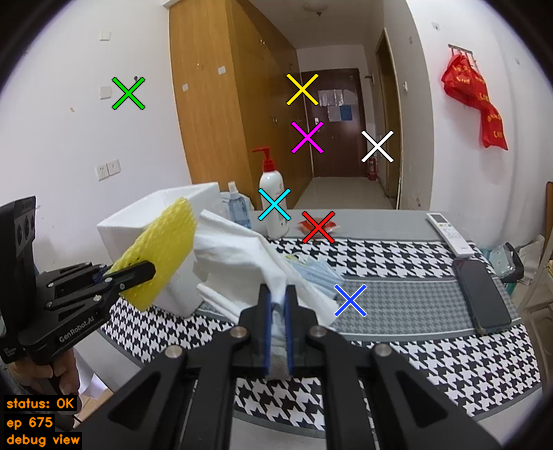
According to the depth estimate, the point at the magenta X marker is 3382 mm from the camera.
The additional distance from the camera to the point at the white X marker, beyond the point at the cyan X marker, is 2518 mm.
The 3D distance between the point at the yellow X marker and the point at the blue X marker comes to 3863 mm.
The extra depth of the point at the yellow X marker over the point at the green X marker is 2142 mm.
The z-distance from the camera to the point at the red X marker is 437 mm.
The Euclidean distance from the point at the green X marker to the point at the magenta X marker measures 2991 mm.
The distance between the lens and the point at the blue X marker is 277 mm.
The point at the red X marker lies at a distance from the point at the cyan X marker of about 102 mm.
